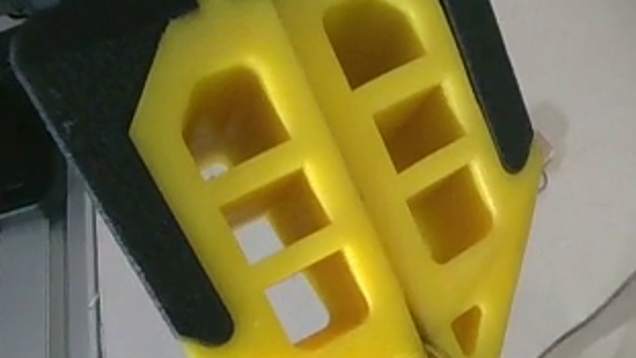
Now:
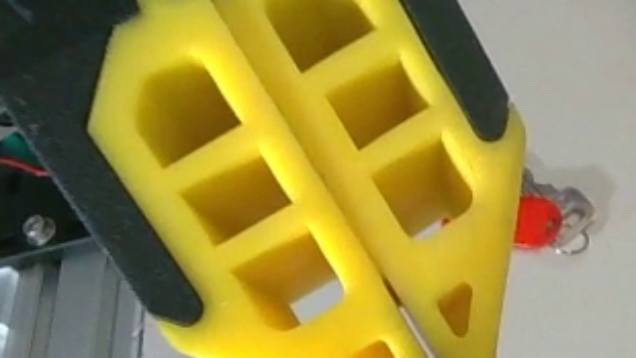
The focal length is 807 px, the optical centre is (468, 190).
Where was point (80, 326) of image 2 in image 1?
[31, 300]
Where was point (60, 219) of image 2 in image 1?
out of view
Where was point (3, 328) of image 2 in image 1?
out of view
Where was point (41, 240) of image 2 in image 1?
out of view
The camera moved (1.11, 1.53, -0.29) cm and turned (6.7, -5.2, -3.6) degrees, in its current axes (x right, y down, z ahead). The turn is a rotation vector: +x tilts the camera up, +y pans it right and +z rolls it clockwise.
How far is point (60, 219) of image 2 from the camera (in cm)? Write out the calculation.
Same point in image 1: out of view, so can't triangulate
Depth ≈ 35.3 cm
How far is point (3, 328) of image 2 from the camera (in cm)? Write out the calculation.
Same point in image 1: out of view, so can't triangulate
Depth ≈ 33.8 cm
